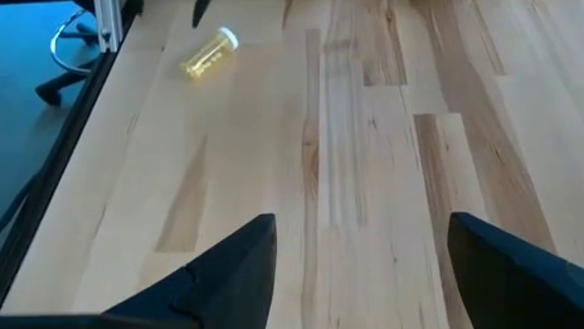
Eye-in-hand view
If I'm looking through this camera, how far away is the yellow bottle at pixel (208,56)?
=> approx. 43.8 centimetres
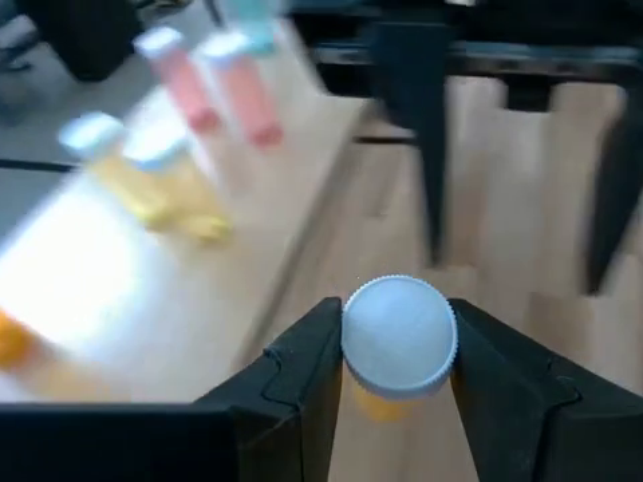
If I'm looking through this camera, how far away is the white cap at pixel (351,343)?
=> approx. 9.0 centimetres
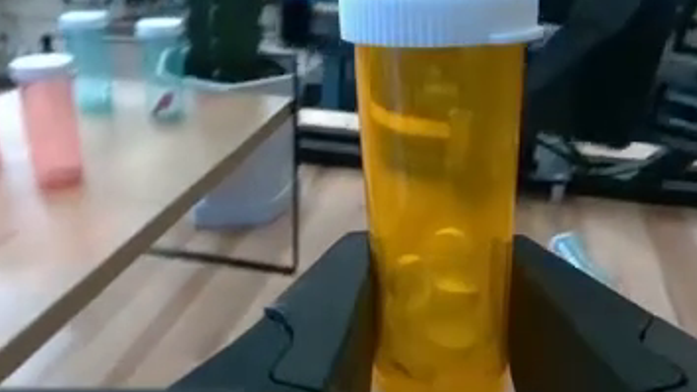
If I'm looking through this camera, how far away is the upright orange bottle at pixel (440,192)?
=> approx. 8.5 centimetres
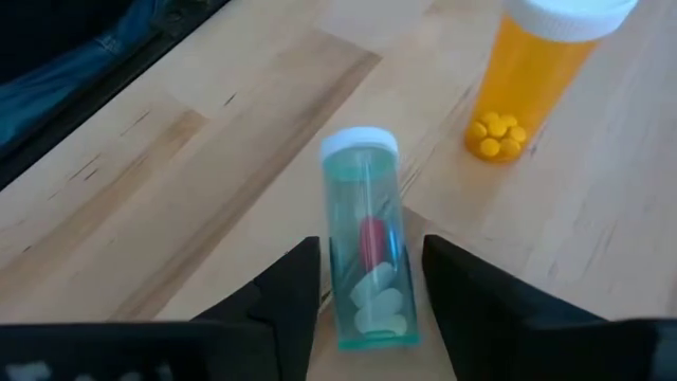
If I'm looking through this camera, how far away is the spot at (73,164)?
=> approx. 14.3 centimetres
